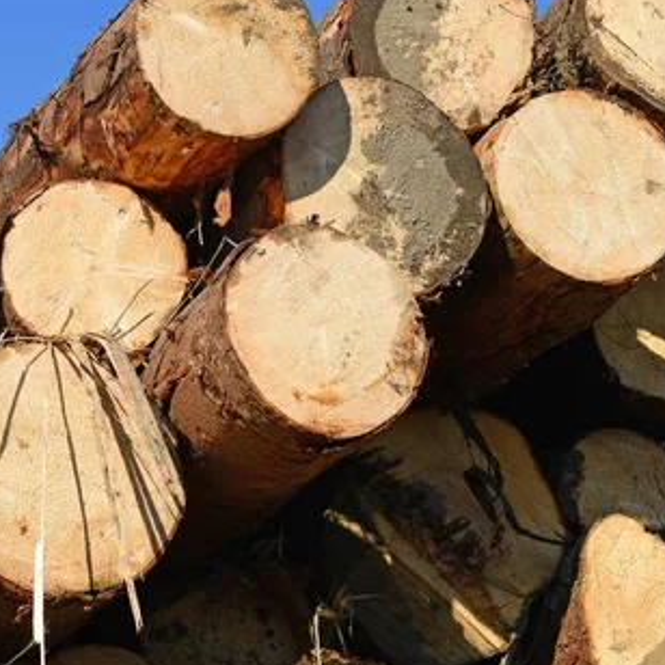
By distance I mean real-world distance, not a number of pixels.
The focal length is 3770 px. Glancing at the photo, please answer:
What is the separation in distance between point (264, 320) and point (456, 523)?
1937 mm

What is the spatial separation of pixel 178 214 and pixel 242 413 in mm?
1754

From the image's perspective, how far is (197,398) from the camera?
28.8 ft

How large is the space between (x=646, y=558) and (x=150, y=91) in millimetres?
2040

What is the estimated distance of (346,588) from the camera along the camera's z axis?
10.2m

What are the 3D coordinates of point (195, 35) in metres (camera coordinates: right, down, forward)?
(-0.35, -0.75, 9.51)

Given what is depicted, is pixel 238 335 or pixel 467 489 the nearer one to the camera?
pixel 238 335

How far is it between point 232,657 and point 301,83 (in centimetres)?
154

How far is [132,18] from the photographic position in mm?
9477

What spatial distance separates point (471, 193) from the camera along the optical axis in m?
9.76

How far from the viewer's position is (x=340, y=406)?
8521mm

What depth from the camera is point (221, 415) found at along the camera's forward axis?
8646mm

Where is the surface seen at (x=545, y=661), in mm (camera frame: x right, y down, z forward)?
(578, 896, 10320)

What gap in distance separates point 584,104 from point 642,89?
48cm

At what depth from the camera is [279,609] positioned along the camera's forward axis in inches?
402

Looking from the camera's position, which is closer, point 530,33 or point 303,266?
point 303,266

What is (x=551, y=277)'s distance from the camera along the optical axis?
974 centimetres

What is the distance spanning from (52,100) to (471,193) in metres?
1.32

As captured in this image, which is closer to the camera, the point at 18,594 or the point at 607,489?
the point at 18,594

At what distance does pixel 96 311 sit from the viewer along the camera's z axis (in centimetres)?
969

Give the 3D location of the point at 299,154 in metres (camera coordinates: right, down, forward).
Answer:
(-0.09, -0.46, 9.80)
